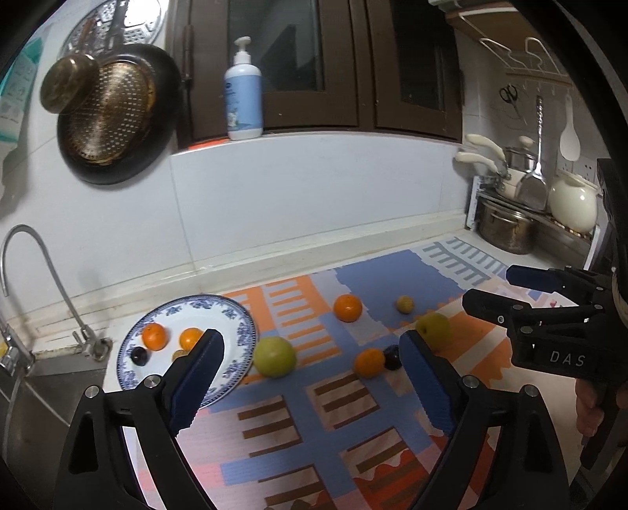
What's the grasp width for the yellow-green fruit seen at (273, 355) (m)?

0.047 m.

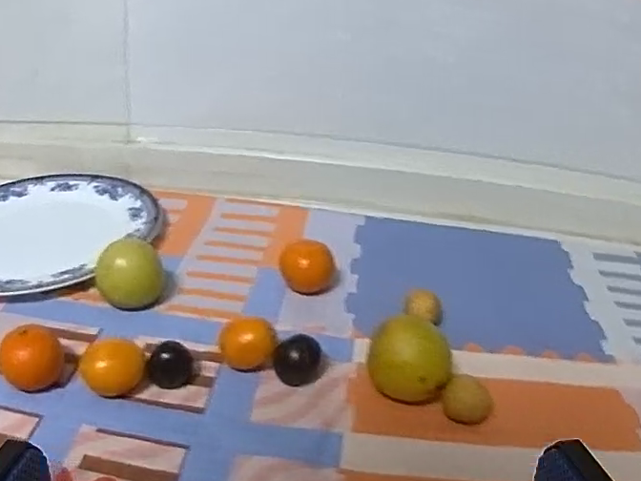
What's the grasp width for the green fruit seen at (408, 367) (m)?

0.047 m.

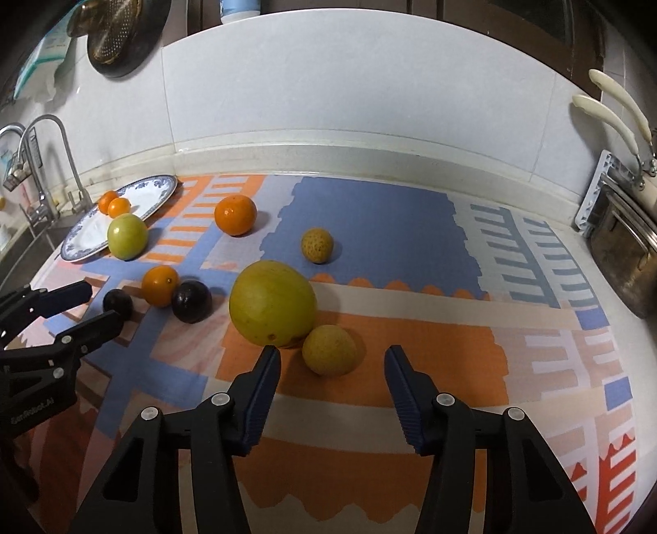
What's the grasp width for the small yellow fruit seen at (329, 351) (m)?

0.027 m.

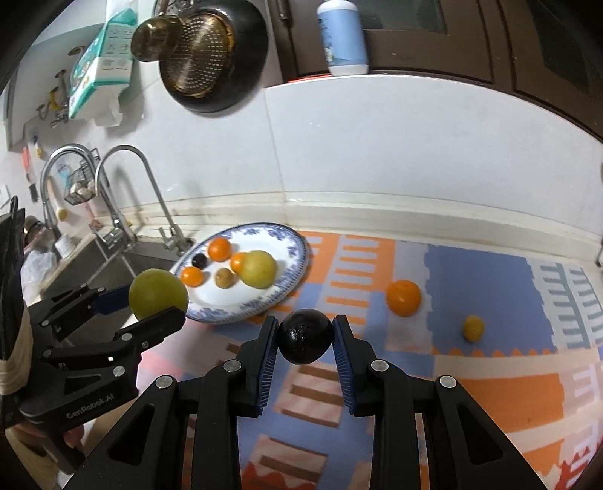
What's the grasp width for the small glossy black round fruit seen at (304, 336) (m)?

0.029 m.

